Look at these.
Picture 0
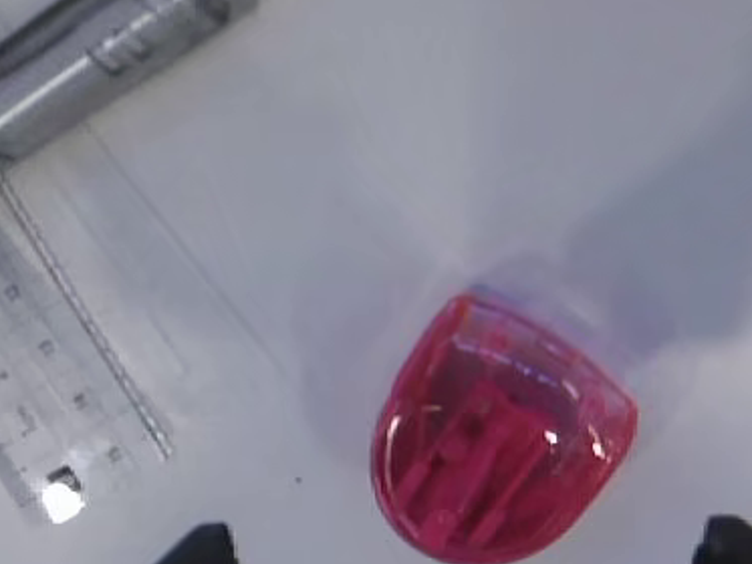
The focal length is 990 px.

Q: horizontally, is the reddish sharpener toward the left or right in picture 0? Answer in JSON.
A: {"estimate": "right"}
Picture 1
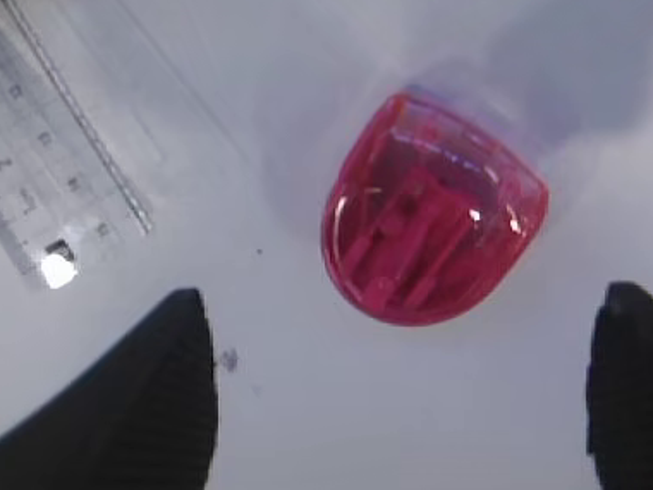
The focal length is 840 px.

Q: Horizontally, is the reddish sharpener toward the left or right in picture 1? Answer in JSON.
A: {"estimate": "right"}
